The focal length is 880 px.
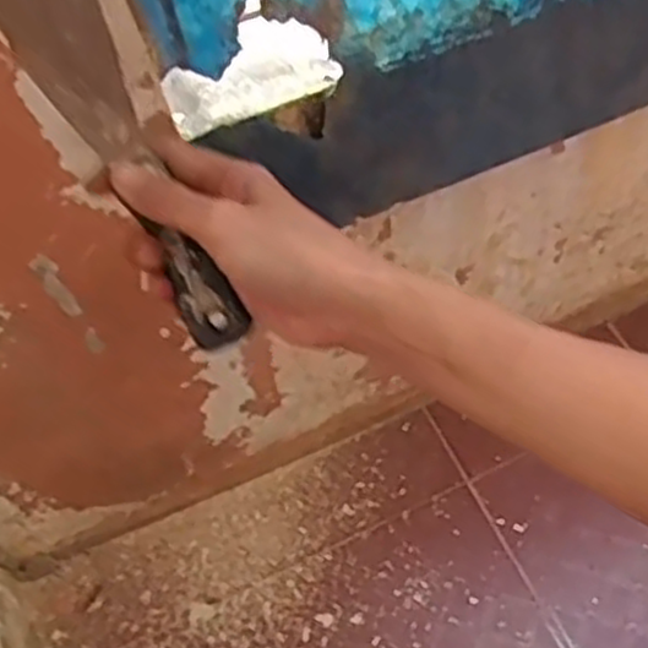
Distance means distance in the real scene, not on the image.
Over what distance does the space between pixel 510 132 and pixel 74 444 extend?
0.383 metres

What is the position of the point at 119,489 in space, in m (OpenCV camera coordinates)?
(-0.161, 0.134, 0.724)

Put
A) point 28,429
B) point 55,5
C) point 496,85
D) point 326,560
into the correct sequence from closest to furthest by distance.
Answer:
point 55,5 → point 496,85 → point 28,429 → point 326,560

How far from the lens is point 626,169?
689 millimetres

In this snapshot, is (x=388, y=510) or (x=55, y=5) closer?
(x=55, y=5)

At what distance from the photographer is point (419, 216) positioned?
2.056 ft

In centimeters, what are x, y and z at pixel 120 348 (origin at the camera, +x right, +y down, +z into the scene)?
(-13.3, 1.8, 60.9)

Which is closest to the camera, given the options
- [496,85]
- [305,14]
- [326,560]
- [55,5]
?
[55,5]

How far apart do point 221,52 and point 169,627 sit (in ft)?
1.496

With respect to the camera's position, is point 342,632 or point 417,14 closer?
point 417,14

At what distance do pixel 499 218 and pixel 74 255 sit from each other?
304mm

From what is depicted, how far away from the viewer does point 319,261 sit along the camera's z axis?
382 millimetres

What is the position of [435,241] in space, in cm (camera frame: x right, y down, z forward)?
(8.4, -6.0, 65.1)

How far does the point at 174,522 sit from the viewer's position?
77.4cm

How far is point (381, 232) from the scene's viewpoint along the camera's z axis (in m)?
0.623

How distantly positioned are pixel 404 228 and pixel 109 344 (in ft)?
0.708

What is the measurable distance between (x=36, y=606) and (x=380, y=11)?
54.5 cm

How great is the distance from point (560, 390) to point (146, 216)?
0.204 meters

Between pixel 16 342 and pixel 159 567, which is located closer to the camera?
pixel 16 342

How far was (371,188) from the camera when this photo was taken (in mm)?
560

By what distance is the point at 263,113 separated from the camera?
0.521 m

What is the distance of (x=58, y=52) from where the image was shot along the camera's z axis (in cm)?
41.4

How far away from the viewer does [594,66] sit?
1.868ft
